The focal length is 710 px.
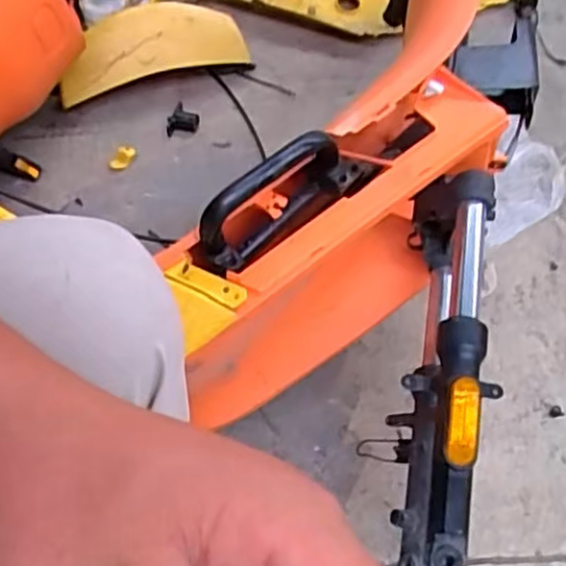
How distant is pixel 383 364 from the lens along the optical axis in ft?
2.795

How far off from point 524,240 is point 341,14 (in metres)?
0.548

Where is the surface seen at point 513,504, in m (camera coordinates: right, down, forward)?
(0.252, 0.243, 0.760)

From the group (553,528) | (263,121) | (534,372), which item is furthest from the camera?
(263,121)

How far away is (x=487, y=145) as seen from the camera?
26.00 inches

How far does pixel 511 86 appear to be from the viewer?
30.75 inches

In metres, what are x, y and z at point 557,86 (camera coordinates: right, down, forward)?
(0.446, -0.317, 1.172)

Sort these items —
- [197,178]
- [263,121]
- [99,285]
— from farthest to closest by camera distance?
[263,121]
[197,178]
[99,285]

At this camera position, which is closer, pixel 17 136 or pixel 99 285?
pixel 99 285

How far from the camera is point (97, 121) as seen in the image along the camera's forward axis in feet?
3.634

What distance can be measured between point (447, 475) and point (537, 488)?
28.3 cm

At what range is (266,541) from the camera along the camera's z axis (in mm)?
139

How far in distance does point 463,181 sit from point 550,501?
37.3 cm

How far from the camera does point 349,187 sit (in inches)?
24.97

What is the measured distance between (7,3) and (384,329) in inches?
22.54

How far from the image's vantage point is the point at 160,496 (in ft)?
0.463

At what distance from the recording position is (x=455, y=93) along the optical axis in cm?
65.1

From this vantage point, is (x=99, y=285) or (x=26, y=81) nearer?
(x=99, y=285)

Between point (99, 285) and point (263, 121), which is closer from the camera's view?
point (99, 285)

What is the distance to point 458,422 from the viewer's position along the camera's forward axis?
0.557m

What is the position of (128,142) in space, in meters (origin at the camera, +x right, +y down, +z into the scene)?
(-0.232, -0.209, 1.088)
